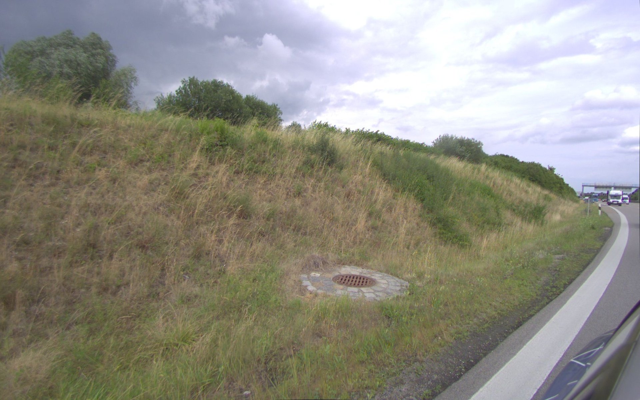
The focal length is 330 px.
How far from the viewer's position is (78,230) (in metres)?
5.29

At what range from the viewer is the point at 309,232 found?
313 inches

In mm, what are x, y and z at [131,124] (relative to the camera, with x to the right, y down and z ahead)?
(-4837, -1800, 8665)

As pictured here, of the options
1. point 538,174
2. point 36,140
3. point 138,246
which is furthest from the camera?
point 538,174

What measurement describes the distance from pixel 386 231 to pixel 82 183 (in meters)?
7.53

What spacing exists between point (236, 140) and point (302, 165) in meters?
2.29

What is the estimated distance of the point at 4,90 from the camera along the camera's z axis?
797cm

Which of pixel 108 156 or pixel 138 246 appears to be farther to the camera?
pixel 108 156

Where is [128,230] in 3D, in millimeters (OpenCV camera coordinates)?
(-3250, 574, 5729)

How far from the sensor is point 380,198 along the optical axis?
11272 millimetres

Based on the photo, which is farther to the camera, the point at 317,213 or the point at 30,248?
the point at 317,213

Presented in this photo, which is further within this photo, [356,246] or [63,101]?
[63,101]

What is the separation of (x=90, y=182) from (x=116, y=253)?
1.81 metres

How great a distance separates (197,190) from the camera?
7597 millimetres

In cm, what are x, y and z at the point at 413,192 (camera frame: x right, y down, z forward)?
(398, -14, 1350)

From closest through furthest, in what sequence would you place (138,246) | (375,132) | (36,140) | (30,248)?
(30,248)
(138,246)
(36,140)
(375,132)

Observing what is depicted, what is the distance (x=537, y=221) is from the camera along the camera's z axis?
19.5 m

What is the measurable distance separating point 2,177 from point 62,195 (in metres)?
0.83

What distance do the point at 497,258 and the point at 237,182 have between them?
6.87m

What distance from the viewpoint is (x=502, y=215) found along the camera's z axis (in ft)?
50.6

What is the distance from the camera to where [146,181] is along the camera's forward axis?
6.86 meters

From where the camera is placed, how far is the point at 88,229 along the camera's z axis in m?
5.29

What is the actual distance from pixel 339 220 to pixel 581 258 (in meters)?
5.94
